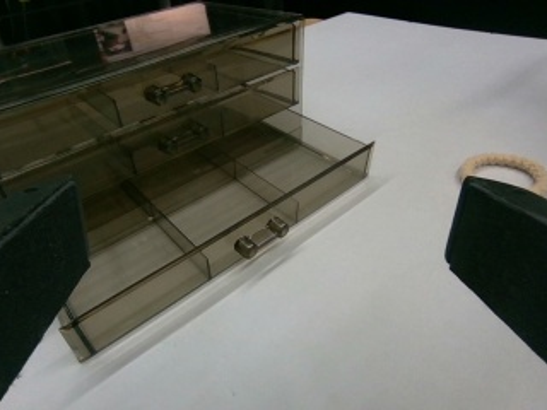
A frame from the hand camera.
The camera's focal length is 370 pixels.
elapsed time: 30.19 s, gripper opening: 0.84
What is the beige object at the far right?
It is a beige ring with a textured surface, partly hidden by the gripper.
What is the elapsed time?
The elapsed time is 30.19 s.
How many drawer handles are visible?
Three drawer handles are visible.
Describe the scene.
A smoky, see-through set of drawers sits on a white surface, with its bottom drawer pulled open. Two dark gripper fingers reach in from the sides, and a beige ring lies near the right edge. The background is dark.
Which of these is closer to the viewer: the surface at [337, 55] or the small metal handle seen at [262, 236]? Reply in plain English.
Pretty sure it's the small metal handle seen at [262, 236].
